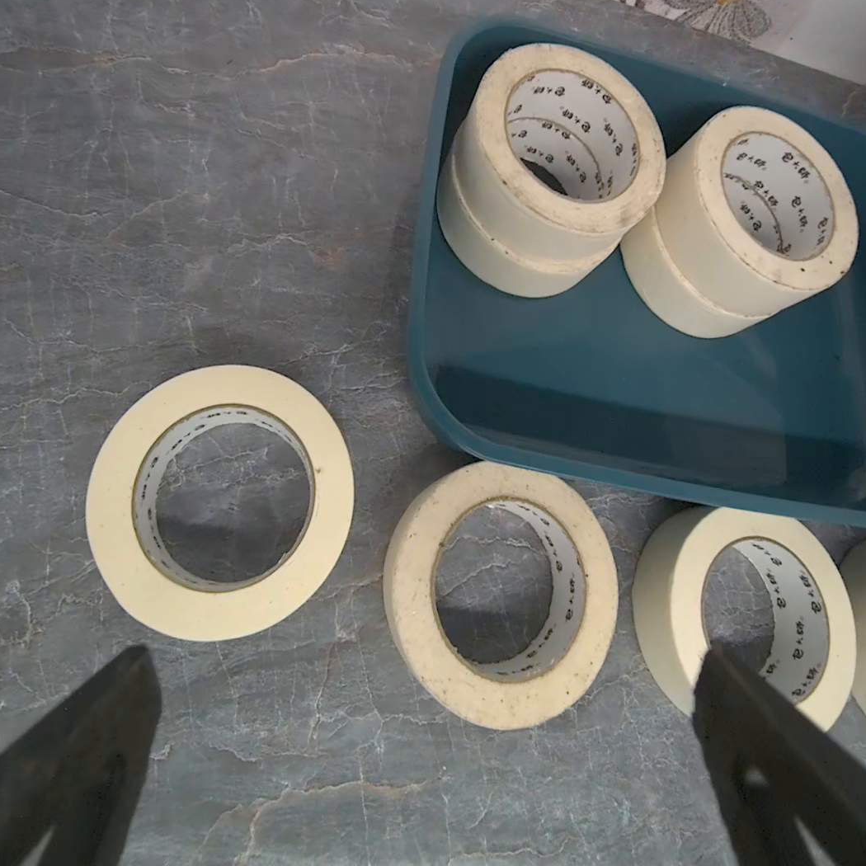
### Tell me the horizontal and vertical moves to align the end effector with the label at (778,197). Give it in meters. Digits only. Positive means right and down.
(0.235, -0.016)

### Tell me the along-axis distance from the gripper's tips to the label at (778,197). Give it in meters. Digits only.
0.307

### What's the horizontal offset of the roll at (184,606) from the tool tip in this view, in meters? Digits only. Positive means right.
-0.101

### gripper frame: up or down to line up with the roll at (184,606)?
down

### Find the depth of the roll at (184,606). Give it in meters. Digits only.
0.237

